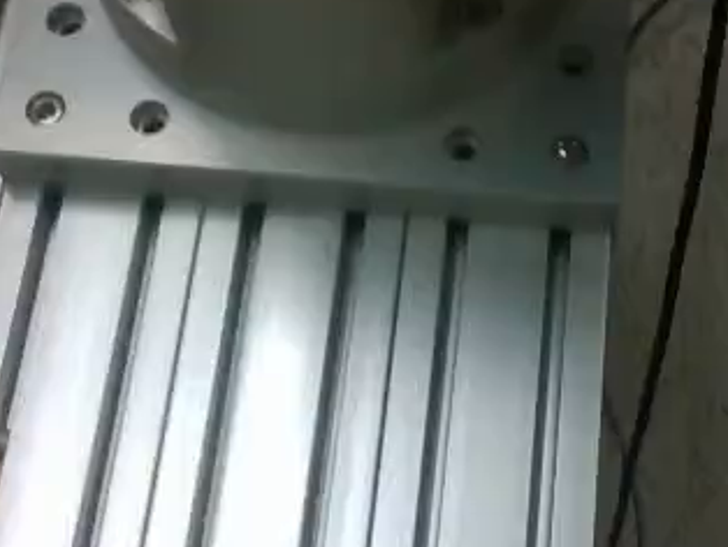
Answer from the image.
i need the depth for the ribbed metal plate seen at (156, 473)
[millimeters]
391

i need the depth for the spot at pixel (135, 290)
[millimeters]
415

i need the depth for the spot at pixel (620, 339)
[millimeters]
1218

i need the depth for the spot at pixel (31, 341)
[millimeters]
409

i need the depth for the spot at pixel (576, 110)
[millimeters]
404

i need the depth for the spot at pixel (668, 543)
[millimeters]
1157

